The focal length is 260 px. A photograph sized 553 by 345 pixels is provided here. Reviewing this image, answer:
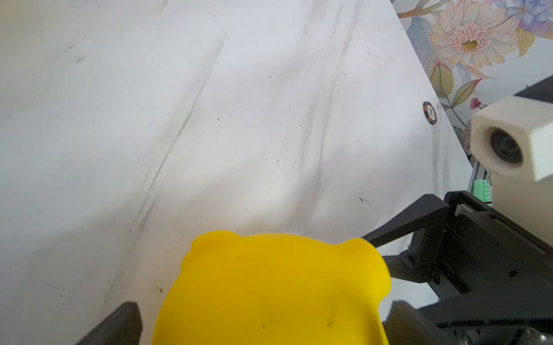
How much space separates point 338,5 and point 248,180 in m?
0.29

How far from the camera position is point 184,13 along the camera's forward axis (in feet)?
0.65

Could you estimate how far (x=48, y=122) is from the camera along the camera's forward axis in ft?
0.43

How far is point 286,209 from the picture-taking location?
8.42 inches

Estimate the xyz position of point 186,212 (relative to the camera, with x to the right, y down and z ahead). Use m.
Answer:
(-0.057, 0.024, 0.163)

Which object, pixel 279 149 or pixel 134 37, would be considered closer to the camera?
pixel 134 37

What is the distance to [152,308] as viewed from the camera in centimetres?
13.9

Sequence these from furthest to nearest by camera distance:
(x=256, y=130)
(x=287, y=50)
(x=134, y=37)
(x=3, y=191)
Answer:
1. (x=287, y=50)
2. (x=256, y=130)
3. (x=134, y=37)
4. (x=3, y=191)

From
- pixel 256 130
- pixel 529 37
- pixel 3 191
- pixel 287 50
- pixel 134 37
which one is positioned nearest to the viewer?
pixel 3 191

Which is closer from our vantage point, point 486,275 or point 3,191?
point 3,191

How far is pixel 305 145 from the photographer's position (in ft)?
0.81

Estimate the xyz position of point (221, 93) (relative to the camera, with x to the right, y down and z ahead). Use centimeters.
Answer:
(-4.3, -5.8, 20.2)

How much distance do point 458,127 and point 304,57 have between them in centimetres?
46.7

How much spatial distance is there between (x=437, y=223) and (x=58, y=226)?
217 millimetres

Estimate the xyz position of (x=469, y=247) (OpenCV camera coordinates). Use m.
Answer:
(0.117, 0.043, 0.164)

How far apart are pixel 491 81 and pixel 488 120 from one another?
0.51 metres

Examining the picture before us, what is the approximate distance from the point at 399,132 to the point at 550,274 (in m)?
0.27

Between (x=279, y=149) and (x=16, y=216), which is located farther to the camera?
(x=279, y=149)

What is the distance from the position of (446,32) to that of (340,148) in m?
0.42

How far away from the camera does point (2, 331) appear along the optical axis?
0.342ft

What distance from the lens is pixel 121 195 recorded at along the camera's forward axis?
0.14 meters

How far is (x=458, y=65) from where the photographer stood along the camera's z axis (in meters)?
0.53

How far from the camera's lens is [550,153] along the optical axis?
0.11 m
